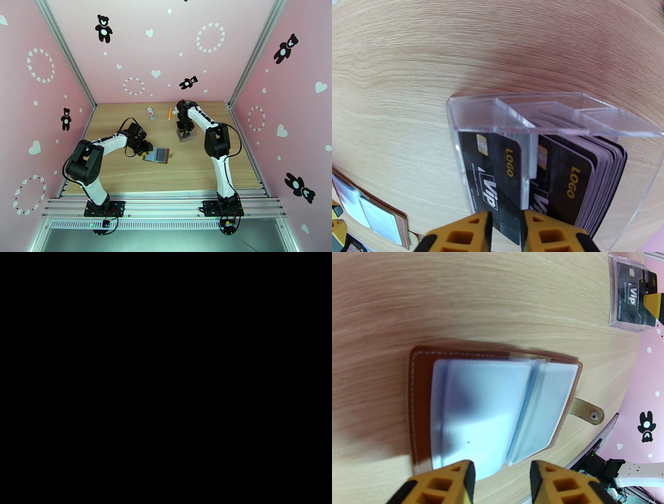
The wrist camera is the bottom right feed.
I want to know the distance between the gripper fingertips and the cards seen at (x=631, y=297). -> 254 mm.
